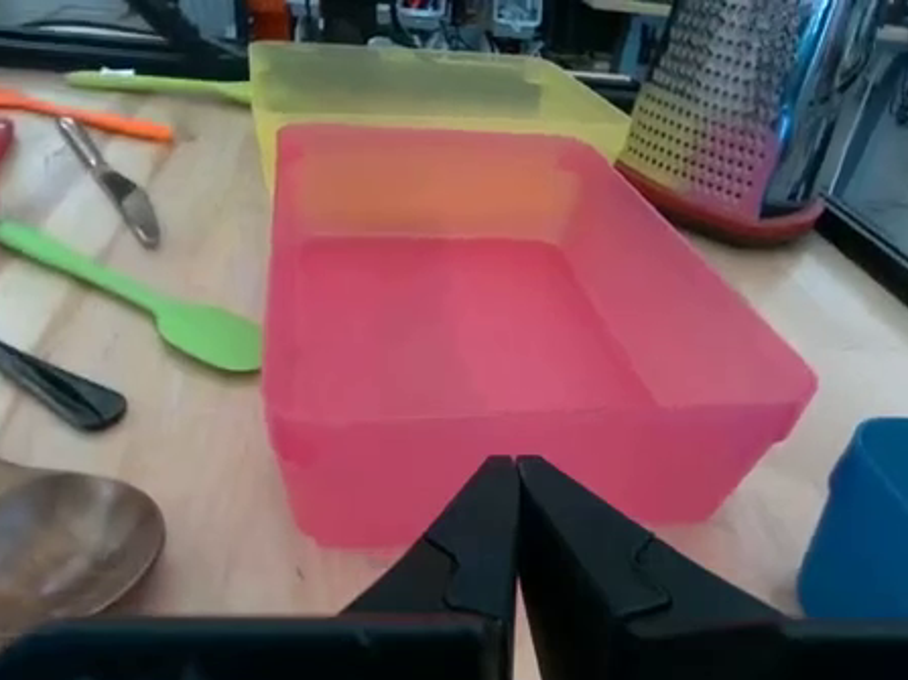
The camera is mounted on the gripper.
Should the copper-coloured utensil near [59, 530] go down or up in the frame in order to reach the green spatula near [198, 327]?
Up

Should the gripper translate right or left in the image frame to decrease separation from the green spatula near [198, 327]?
Left

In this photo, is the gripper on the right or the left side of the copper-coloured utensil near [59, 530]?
Right

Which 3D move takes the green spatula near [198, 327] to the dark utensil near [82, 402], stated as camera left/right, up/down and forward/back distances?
2.8 cm to the left, 3.4 cm down, 5.4 cm back

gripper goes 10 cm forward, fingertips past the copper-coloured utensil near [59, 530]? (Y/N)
Y

